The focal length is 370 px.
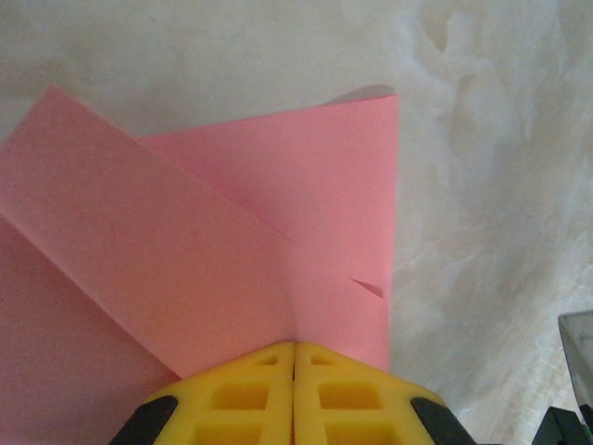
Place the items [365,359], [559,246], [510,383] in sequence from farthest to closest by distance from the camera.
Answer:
1. [510,383]
2. [559,246]
3. [365,359]

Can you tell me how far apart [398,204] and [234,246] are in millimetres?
51

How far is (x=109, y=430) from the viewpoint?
0.232 feet

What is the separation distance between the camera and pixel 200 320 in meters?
0.074

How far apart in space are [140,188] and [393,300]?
0.085m

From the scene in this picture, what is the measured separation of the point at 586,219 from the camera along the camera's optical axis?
0.722ft

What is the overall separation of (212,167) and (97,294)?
29 millimetres

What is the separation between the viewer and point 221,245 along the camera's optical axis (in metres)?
0.072

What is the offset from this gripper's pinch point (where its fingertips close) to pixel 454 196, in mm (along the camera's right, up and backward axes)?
(53, 44, -25)

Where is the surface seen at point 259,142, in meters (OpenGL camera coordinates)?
(-0.006, 0.016, -0.070)

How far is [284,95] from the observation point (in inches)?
2.76

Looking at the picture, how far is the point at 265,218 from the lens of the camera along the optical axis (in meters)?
0.077

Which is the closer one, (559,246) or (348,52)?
(348,52)

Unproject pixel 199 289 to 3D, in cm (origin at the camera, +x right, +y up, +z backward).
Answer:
(-1.8, -1.3, -7.2)

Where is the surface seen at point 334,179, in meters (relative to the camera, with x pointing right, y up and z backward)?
(0.010, 0.011, -0.084)

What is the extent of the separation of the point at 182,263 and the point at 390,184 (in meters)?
0.058

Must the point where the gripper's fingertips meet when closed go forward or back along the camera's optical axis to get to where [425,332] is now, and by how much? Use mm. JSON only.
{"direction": "forward", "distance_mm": 42}

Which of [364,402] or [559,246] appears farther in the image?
[559,246]

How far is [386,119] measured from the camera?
0.292ft

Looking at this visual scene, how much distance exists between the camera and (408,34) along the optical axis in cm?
8.5

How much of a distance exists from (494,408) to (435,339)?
126 millimetres

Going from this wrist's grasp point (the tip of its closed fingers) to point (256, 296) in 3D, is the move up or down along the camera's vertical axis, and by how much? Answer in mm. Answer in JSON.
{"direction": "up", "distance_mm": 19}

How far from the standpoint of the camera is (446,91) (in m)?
0.100

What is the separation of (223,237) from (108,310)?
24 millimetres

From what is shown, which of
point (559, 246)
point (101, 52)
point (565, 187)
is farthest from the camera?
point (559, 246)

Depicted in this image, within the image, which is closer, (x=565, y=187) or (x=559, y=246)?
(x=565, y=187)

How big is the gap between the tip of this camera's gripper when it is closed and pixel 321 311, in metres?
0.014
